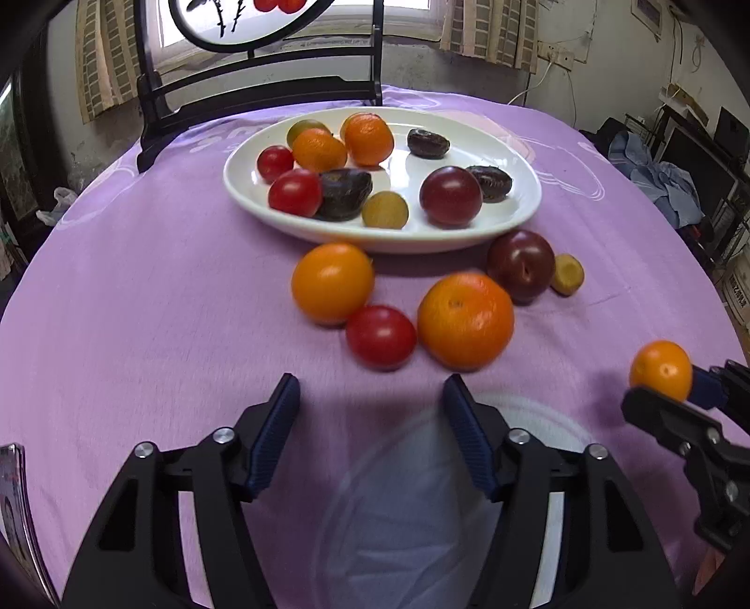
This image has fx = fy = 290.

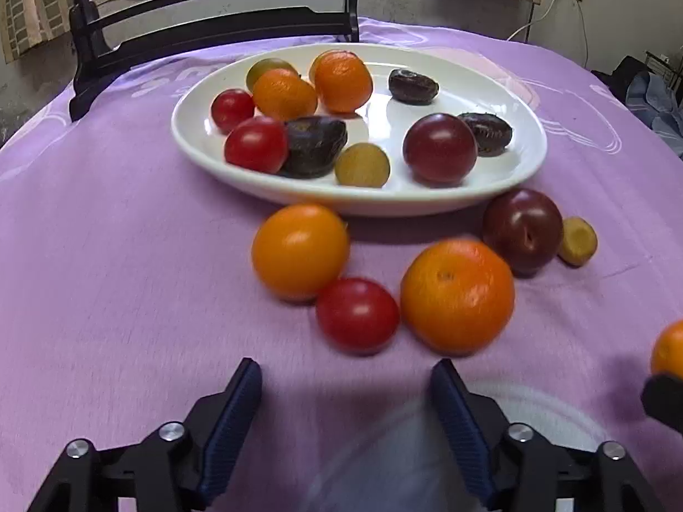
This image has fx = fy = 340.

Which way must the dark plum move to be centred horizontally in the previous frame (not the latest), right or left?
Left

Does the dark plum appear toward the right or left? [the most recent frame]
Right

